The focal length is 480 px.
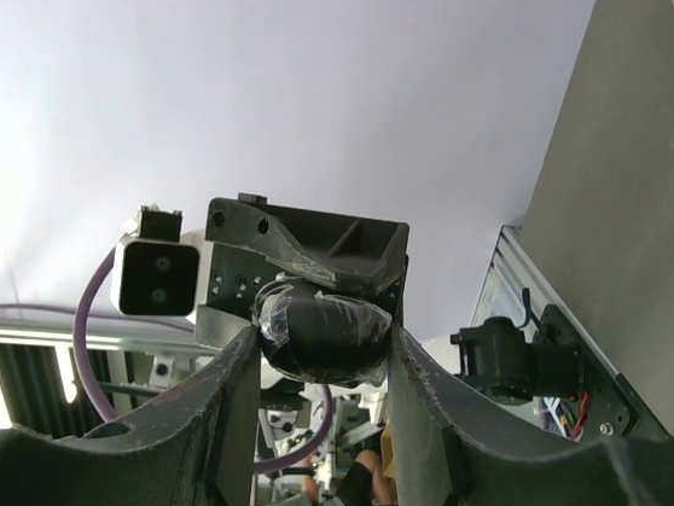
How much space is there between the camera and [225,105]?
689mm

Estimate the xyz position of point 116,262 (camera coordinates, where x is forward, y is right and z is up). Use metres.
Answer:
(0.256, -0.120, -0.005)

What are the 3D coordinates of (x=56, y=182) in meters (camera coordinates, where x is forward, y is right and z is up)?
(0.732, -0.434, 0.108)

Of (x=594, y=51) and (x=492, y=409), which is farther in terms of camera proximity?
(x=594, y=51)

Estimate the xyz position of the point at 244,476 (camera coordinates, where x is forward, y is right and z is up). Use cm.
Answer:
(9.5, -1.9, -4.6)

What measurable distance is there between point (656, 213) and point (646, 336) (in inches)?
4.76

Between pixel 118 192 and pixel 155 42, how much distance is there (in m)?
0.23

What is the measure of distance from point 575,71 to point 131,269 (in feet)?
2.01

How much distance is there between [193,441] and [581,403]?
565 millimetres

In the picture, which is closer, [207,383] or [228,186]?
[207,383]

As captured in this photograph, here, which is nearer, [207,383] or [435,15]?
[207,383]

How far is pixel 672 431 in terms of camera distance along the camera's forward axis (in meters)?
0.41

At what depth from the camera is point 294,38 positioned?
651 millimetres

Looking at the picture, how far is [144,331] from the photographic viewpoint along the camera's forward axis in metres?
0.84

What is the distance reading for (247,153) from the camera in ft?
2.38

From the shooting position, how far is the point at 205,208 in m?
0.76

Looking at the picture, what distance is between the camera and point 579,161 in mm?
598

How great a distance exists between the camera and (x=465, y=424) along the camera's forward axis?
74 millimetres

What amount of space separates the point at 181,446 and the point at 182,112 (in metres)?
0.70

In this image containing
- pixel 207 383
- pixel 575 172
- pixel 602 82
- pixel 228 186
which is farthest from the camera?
pixel 228 186

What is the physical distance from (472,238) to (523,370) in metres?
0.34

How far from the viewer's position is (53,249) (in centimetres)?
78.6

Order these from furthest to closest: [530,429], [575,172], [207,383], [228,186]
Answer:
[228,186], [575,172], [207,383], [530,429]
